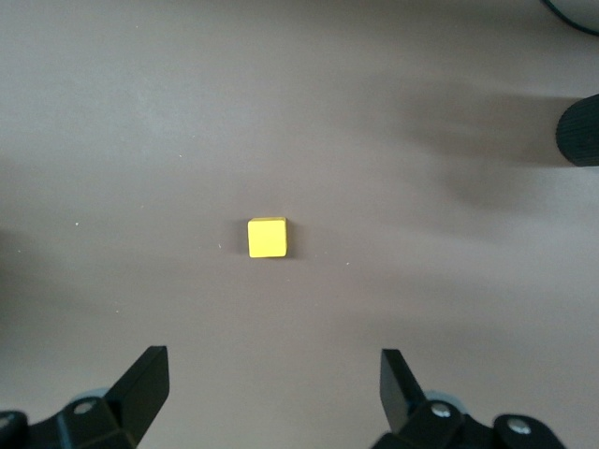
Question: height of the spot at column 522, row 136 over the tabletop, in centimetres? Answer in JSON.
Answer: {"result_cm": 0.0}

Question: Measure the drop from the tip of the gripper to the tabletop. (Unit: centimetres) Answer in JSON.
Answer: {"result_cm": 37.5}

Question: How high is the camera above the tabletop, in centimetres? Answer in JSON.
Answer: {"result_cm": 53.0}

